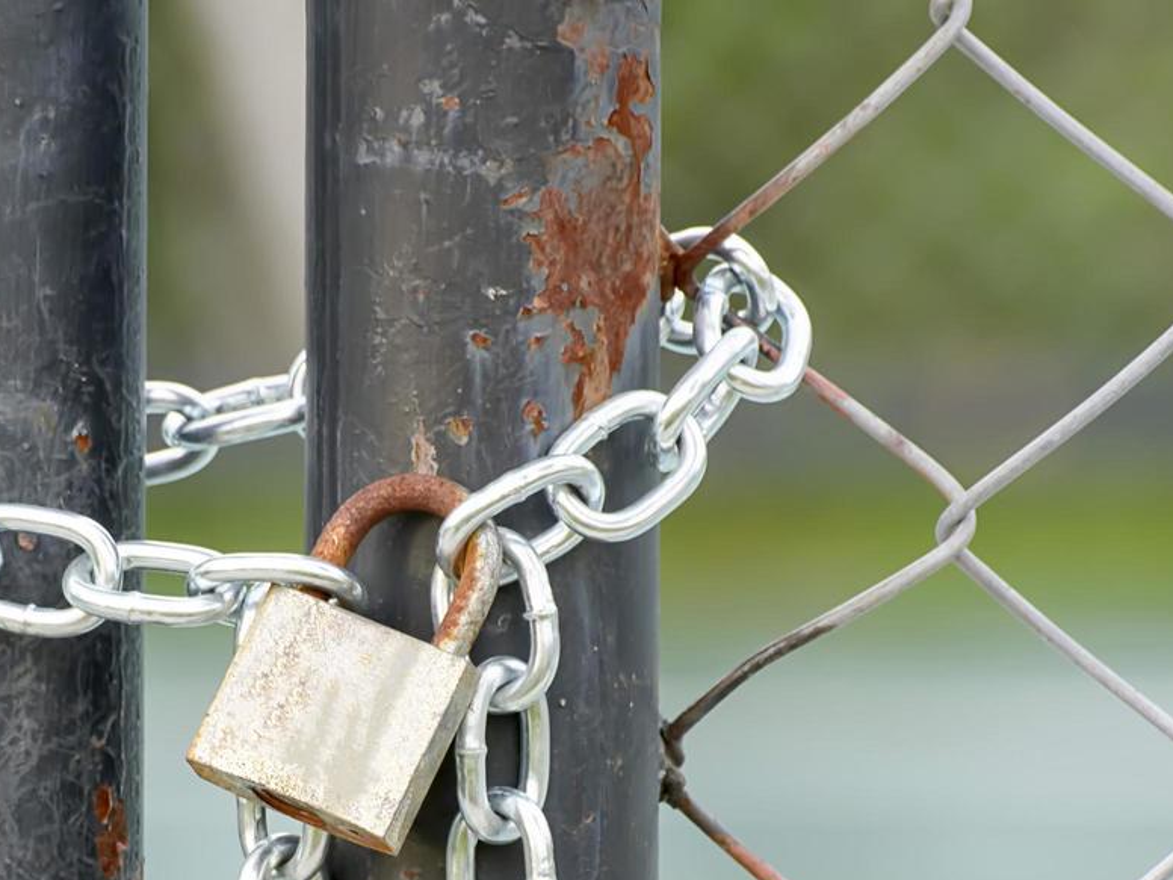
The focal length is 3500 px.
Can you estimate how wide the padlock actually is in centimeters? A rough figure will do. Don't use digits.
three centimetres
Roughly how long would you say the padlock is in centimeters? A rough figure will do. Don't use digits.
five centimetres
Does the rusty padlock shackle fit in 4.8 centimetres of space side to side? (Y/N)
Y
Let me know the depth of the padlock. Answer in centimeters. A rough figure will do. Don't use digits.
fifty centimetres
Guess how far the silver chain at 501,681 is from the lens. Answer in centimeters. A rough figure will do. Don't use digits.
fifty centimetres
